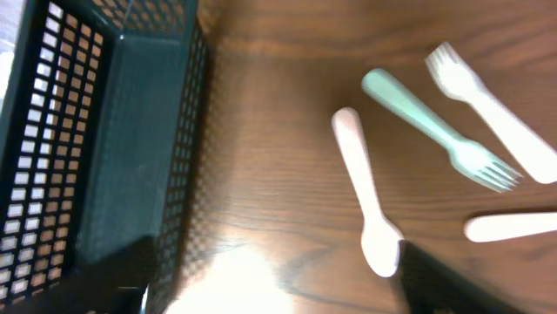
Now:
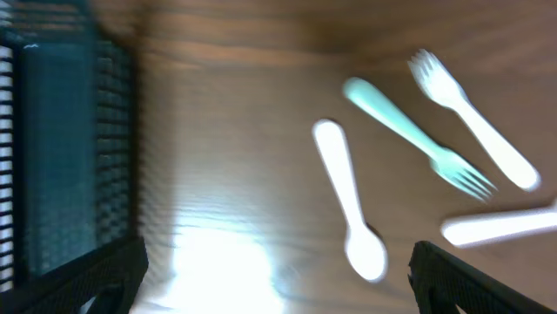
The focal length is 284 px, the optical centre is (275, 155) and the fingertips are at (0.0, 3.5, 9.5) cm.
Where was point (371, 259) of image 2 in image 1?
[387, 254]
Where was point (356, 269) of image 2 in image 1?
[370, 265]
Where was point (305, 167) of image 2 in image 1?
[322, 155]
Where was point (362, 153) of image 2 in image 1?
[379, 143]
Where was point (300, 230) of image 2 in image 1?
[315, 220]
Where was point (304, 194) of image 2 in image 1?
[320, 183]
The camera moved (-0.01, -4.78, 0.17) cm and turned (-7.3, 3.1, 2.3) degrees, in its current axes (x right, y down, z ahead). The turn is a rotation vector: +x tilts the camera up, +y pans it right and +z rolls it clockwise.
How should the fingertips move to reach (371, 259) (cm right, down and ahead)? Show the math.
Match in image 1: (387, 254)
Lens distortion: small
Corrected for the turn = (387, 254) rotated by (7.3, -3.1, -2.3) degrees = (369, 209)
Disparity in y = 209 - 259 = -50 px
Pixels from centre = 209 - 155 = 54 px
Depth = (focal length × move down - pixels from centre × move ahead) / disparity = (284 × (-4.78) - 54 × 0.17) / (-50) = (-1357.52 - 9.18) / (-50) = -1366.7 / (-50) = 27.3 cm
Right of the camera = (x - centre x) × depth / focal length = (371 - 275) × 27.3 / 284 = 9.2 cm
Down from the camera = (y - centre y) × depth / focal length = (259 - 155) × 27.3 / 284 = 10.0 cm
Offset = (right, down, depth) - fingertips = (9.2, 10.0, 27.3) - (0.0, 3.5, 9.5) = (9.2, 6.5, 17.8) cm
Between the fingers? no
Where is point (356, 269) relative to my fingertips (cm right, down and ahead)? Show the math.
Match in image 1: (370, 265)
Lens distortion: small
Corrected for the turn = (370, 265) rotated by (7.3, -3.1, -2.3) degrees = (353, 220)
Disparity in y = 220 - 269 = -49 px
Pixels from centre = 220 - 155 = 65 px
Depth = (focal length × move down - pixels from centre × move ahead) / disparity = (284 × (-4.78) - 65 × 0.17) / (-49) = (-1357.52 - 11.05) / (-49) = -1368.57 / (-49) = 27.9 cm
Right of the camera = (x - centre x) × depth / focal length = (356 - 275) × 27.9 / 284 = 8.0 cm
Down from the camera = (y - centre y) × depth / focal length = (269 - 155) × 27.9 / 284 = 11.2 cm
Offset = (right, down, depth) - fingertips = (8.0, 11.2, 27.9) - (0.0, 3.5, 9.5) = (8.0, 7.7, 18.4) cm
Between the fingers? no
